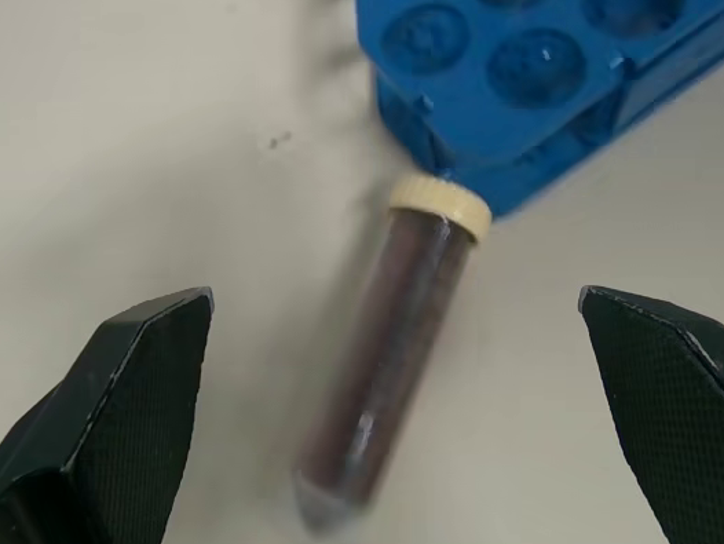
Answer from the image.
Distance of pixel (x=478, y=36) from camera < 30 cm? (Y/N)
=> Y.
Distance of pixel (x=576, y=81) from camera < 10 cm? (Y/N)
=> N.
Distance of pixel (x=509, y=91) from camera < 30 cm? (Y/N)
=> Y.
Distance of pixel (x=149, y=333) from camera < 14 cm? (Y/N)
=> Y.
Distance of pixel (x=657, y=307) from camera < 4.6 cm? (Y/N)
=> N.
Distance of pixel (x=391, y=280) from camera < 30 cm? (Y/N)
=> Y.
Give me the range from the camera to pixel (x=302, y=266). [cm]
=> 20.5 cm.
